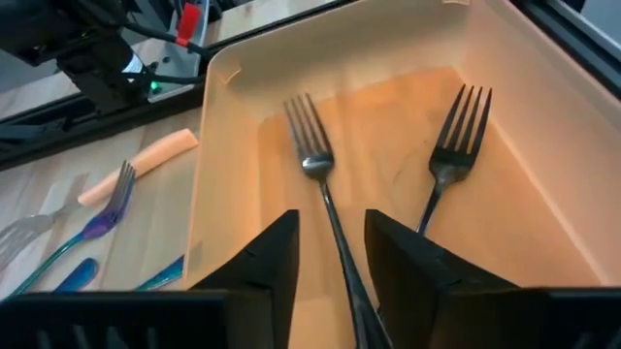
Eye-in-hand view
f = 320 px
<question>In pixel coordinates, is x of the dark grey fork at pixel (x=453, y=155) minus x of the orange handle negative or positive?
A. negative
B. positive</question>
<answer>B</answer>
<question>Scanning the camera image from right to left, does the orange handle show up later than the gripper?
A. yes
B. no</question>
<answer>A</answer>
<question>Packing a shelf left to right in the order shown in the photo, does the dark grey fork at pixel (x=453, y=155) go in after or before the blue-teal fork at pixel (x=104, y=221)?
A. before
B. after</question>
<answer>B</answer>
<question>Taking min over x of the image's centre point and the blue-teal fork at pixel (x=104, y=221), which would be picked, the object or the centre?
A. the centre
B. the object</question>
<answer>B</answer>
